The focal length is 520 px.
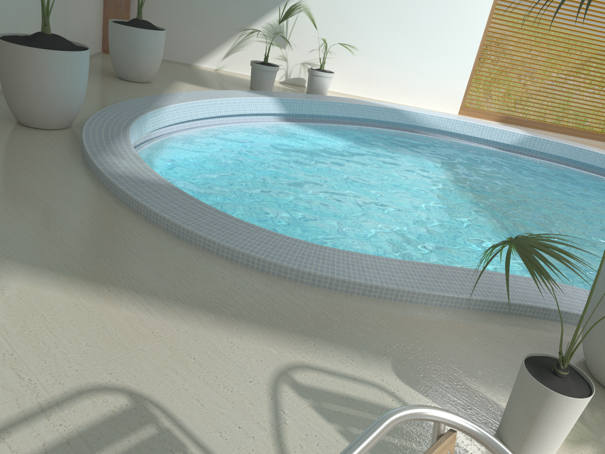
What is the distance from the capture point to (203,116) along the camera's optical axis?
19.6 feet

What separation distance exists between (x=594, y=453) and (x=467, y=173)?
15.9ft

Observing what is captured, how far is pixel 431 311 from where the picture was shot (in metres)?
2.75

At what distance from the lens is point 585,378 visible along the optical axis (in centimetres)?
191

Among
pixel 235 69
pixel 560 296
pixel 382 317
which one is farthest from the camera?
pixel 235 69

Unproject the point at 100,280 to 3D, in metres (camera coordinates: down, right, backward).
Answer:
(0.25, -0.94, -2.43)

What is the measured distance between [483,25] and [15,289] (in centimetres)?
797

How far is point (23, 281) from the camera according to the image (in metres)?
2.31

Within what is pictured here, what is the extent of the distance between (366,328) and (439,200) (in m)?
3.12

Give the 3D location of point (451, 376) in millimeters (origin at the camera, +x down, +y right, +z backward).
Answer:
(652, 646, -2279)

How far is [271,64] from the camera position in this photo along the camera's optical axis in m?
7.40

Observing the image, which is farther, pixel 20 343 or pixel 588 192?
pixel 588 192

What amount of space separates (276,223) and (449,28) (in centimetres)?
574

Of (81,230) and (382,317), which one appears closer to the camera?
(382,317)

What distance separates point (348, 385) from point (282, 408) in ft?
1.05

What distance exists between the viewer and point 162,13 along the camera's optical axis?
25.9 feet

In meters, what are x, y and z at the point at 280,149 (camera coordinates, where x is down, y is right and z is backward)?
(-0.86, -0.24, -5.88)

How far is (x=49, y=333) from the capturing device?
6.69ft

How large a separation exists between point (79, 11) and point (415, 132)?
4.98 metres

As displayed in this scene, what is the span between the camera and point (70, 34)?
6421mm

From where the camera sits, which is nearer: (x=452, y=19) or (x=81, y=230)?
(x=81, y=230)

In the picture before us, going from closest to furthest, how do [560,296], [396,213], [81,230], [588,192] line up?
[81,230] → [560,296] → [396,213] → [588,192]

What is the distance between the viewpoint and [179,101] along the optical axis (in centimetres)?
557
